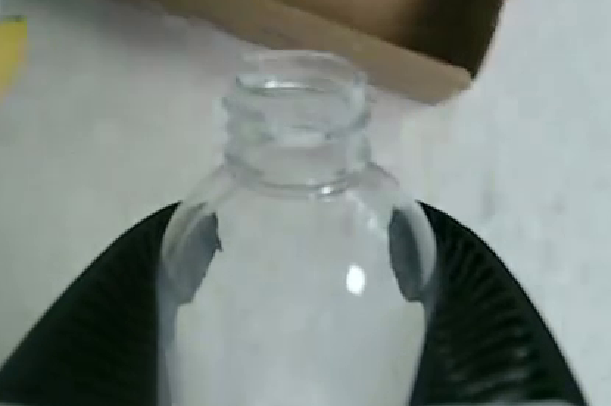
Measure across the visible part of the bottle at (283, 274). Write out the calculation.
Physical size: about 4.6 cm
Endpoints: (159, 274), (433, 274)
Apparent size = 433 - 159 = 274 px
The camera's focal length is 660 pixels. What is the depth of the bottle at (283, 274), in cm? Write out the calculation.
Distance from the camera = focal length * physical size / apparent size = 660 * 4.6 / 274 = 11.1 cm
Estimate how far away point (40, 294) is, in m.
0.269
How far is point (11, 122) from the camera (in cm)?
28.1
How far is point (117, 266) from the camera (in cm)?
11.0
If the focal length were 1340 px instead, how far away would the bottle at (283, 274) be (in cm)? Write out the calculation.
Distance from the camera = focal length * physical size / apparent size = 1340 * 4.6 / 274 = 22.5 cm
